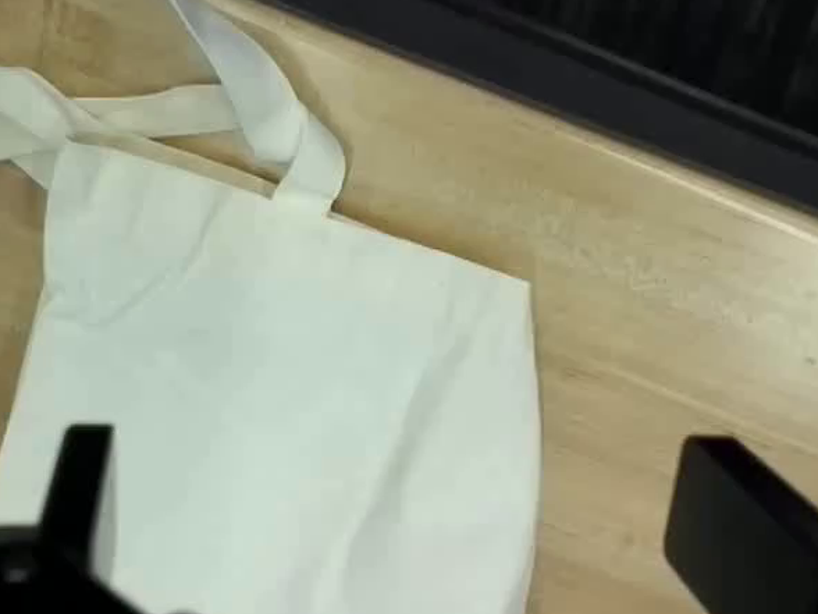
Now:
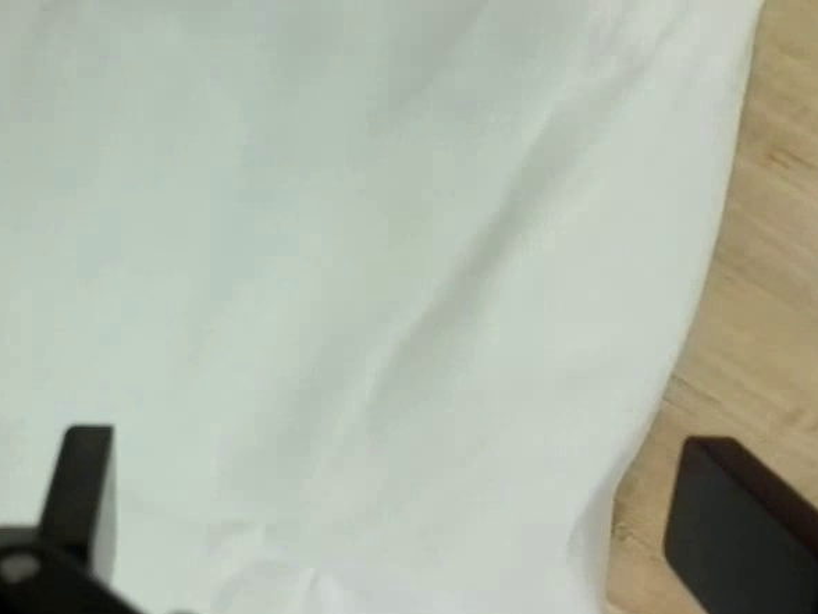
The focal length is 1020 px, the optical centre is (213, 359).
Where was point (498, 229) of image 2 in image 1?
[403, 451]
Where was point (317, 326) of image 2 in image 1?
[296, 532]
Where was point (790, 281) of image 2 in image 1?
[599, 448]
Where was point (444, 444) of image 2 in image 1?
[397, 599]
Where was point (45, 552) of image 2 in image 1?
on the gripper
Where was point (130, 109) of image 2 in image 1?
[144, 407]
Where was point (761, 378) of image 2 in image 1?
[599, 514]
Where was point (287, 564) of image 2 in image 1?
out of view
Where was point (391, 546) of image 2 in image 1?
out of view
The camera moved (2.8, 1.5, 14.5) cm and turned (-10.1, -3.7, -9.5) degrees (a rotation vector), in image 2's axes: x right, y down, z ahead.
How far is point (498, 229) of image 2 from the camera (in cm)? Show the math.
Same point in image 1: (403, 451)
Lens distortion: small
Without the rotation = (403, 451) rotated by (10.1, 3.7, 9.5) degrees = (468, 308)
Parallax in y = 308 − 229 = 79 px
Pixels from centre = 308 − 359 = -51 px
Depth = (focal length × move down − pixels from centre × move ahead) / parallax = (1020 × 1.5 − (-51) × 14.5) / 79 = (1530 − (-739.5)) / 79 = 2269.5 / 79 = 28.7 cm
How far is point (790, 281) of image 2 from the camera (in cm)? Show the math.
Same point in image 1: (599, 448)
Lens distortion: small
Without the rotation = (599, 448) rotated by (10.1, 3.7, 9.5) degrees = (668, 338)
Parallax in x = 668 − 790 = -122 px
Pixels from centre = 668 − 213 = 455 px
Depth = (focal length × move right − pixels from centre × move ahead) / parallax = (1020 × 2.8 − 455 × 14.5) / (-122) = (2856 − 6597.5) / (-122) = -3741.5 / (-122) = 30.7 cm
